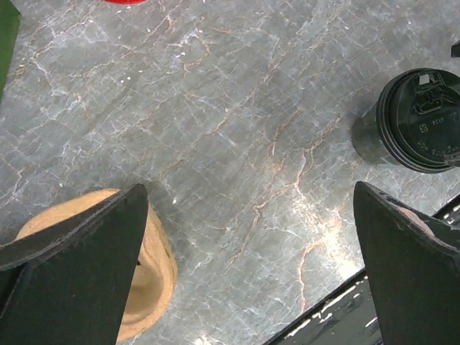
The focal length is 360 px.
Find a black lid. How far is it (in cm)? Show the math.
Pixel: (432, 109)
Edges: (422, 69), (446, 169)
Size in pixels = √((446 − 422)² + (169 − 69)²) = 103 px
Actual size ≈ 8.4 cm
Depth = focal length × actual size ÷ size in pixels = 360 × 8.4 ÷ 103 = 29.4 cm
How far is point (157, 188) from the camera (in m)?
0.348
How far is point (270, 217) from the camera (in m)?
0.360
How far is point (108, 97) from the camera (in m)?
0.356
